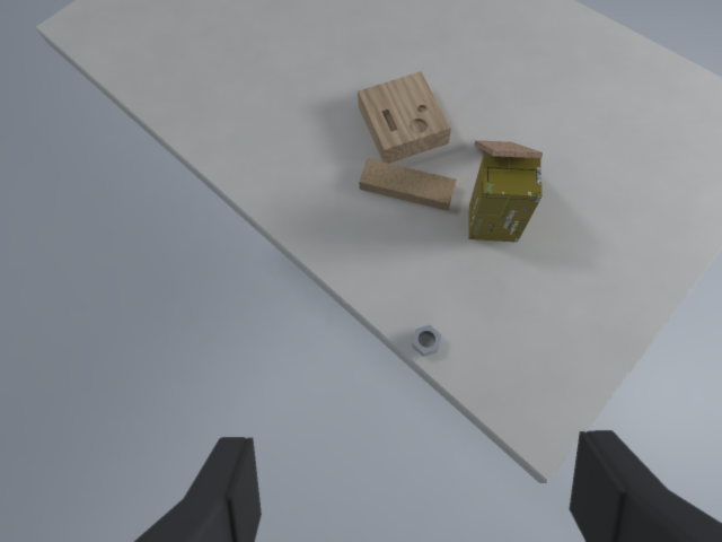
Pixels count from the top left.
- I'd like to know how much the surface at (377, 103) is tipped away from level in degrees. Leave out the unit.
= 0
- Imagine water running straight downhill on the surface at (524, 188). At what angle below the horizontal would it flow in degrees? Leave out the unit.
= 0
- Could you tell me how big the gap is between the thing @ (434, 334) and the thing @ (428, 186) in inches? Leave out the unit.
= 5
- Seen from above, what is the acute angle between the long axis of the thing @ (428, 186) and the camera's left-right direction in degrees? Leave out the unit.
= 18
